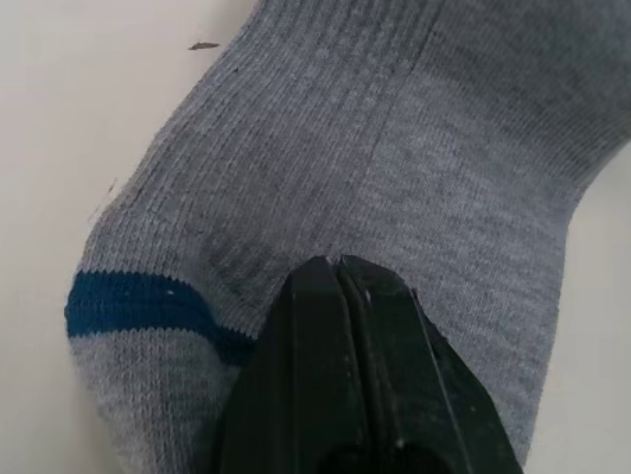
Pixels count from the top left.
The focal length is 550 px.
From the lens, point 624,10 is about nine centimetres away.
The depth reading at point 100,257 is eight centimetres.
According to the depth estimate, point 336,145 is ten centimetres from the camera.
